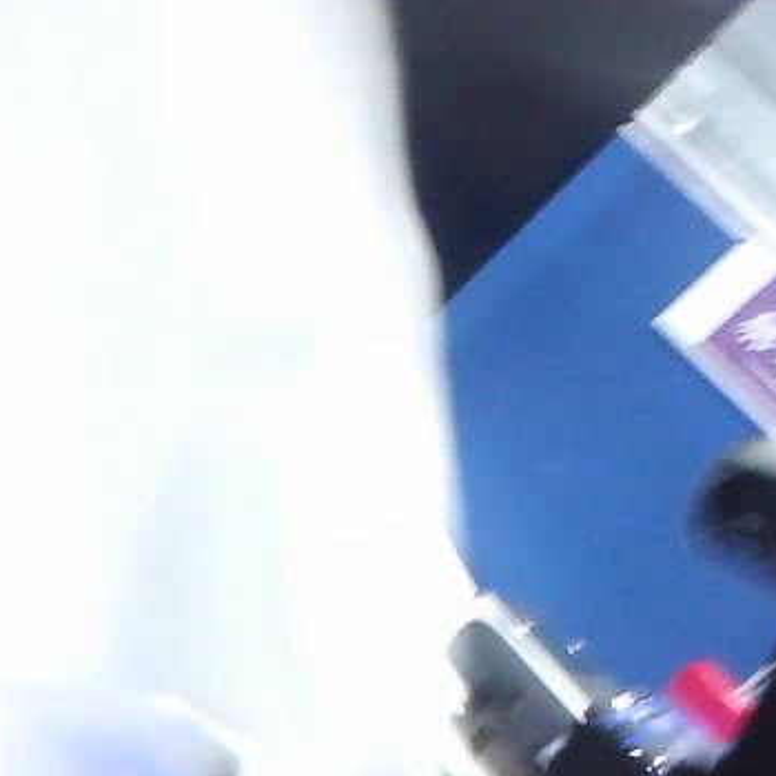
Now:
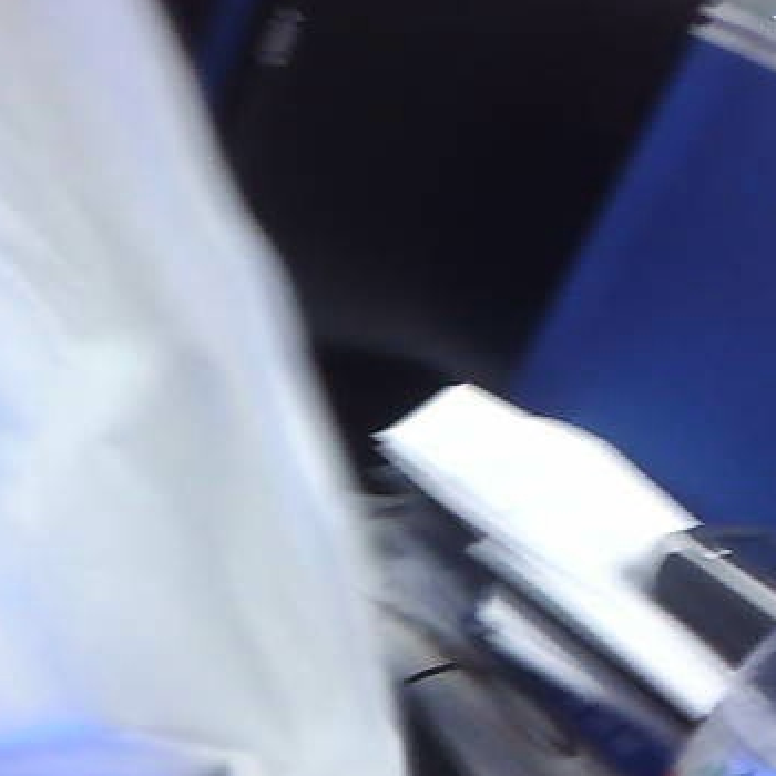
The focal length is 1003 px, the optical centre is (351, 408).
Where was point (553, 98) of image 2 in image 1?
[489, 128]
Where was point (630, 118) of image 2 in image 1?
[543, 181]
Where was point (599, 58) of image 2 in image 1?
[541, 107]
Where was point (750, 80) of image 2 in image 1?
[652, 188]
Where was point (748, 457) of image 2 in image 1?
[551, 548]
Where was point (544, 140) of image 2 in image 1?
[465, 168]
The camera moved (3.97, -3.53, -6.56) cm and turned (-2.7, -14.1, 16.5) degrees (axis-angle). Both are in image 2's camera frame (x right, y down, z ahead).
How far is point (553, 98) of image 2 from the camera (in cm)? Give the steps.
Match in image 1: (489, 128)
Lens distortion: small
Corrected for the turn = (489, 128) rotated by (2.7, 14.1, -16.5) degrees = (654, -8)
Shift in y = -8 − 98 = -106 px
Pixels from centre = -8 − 408 = -416 px
Depth = (focal length × move down − pixels from centre × move ahead) / shift = (1003 × (-3.53) − (-416) × (-6.56)) / (-106) = (-3540.59 − 2728.96) / (-106) = -6269.55 / (-106) = 59.1 cm
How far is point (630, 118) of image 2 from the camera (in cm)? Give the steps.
Match in image 1: (543, 181)
Lens distortion: small
Corrected for the turn = (543, 181) rotated by (2.7, 14.1, -16.5) degrees = (729, 26)
Shift in x = 729 − 630 = 99 px
Pixels from centre = 729 − 351 = 378 px
Depth = (focal length × move right − pixels from centre × move ahead) / shift = (1003 × 3.97 − 378 × (-6.56)) / 99 = (3981.91 − (-2479.68)) / 99 = 6461.59 / 99 = 65.3 cm
